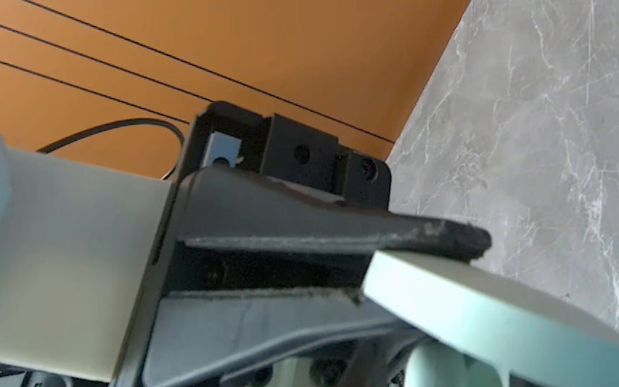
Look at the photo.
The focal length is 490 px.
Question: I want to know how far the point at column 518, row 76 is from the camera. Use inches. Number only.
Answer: 18.7

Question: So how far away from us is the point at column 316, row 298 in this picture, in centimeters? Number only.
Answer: 11.1

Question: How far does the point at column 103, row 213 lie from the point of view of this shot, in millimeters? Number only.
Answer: 158

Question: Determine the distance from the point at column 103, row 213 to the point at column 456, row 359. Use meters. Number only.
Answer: 0.102

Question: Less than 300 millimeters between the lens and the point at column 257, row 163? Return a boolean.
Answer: true

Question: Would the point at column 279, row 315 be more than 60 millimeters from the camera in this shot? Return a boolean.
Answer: true

